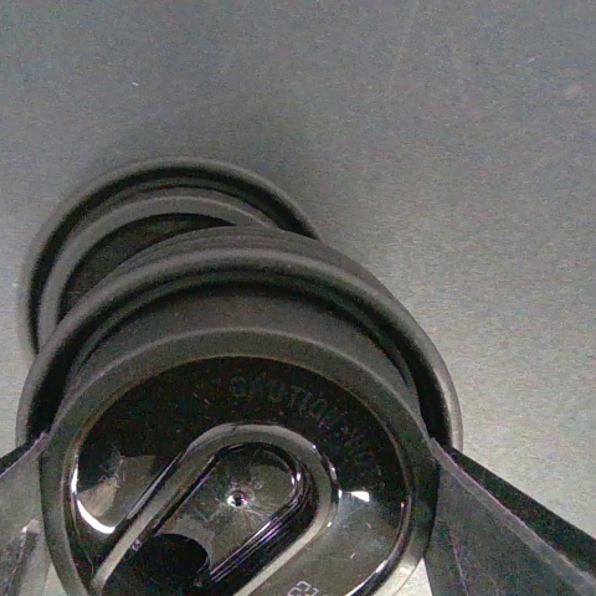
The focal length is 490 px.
Input: the move, not forward, that aims the claw at the round black plastic lid at pixel column 247, row 410?
Output: Jog 1 mm to the right and 19 mm up.
